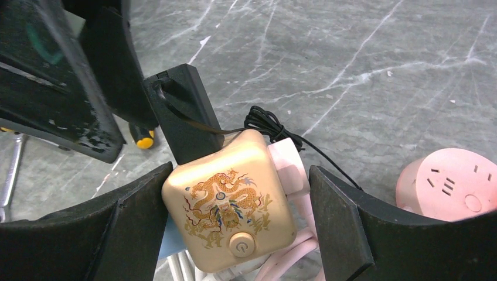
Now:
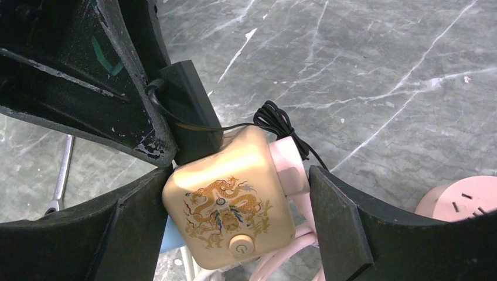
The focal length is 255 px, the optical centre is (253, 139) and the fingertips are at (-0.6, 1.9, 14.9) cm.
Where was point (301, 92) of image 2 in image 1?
[252, 90]
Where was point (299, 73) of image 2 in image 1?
[249, 73]
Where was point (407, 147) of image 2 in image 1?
[344, 131]
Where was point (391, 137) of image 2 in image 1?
[331, 124]
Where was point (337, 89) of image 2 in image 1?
[283, 86]
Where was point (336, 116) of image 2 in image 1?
[283, 109]
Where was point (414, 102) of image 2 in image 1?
[349, 93]
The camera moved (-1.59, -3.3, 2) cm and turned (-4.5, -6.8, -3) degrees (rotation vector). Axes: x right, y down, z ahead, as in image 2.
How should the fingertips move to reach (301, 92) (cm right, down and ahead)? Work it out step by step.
Same point in image 1: (252, 90)
Lens distortion: small
With the camera's turn undone = (252, 90) rotated by (4.5, 6.8, 3) degrees = (286, 69)
Disparity in y = 69 - 92 = -23 px
Pixels from centre = 69 - 139 = -70 px
Depth = (focal length * move down - pixels from centre * move ahead) / disparity = (255 * (-3.3) - (-70) * 2) / (-23) = (-841.5 - (-140)) / (-23) = -701.5 / (-23) = 30.5 cm
Right of the camera = (x - centre x) * depth / focal length = (301 - 253) * 30.5 / 255 = 5.7 cm
Down from the camera = (y - centre y) * depth / focal length = (92 - 139) * 30.5 / 255 = -5.6 cm
Offset = (right, down, depth) - fingertips = (5.7, -5.6, 30.5) - (-0.6, 1.9, 14.9) = (6.3, -7.5, 15.6) cm
Between the fingers? no
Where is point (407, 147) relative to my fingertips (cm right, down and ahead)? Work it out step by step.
Same point in image 1: (344, 131)
Lens distortion: small
With the camera's turn undone = (344, 131) rotated by (4.5, 6.8, 3) degrees = (381, 116)
Disparity in y = 116 - 147 = -31 px
Pixels from centre = 116 - 139 = -23 px
Depth = (focal length * move down - pixels from centre * move ahead) / disparity = (255 * (-3.3) - (-23) * 2) / (-31) = (-841.5 - (-46)) / (-31) = -795.5 / (-31) = 25.7 cm
Right of the camera ~ 15.7 cm
Down from the camera ~ 0.9 cm
Offset = (right, down, depth) - fingertips = (15.7, 0.9, 25.7) - (-0.6, 1.9, 14.9) = (16.3, -1.0, 10.8) cm
Between the fingers? no
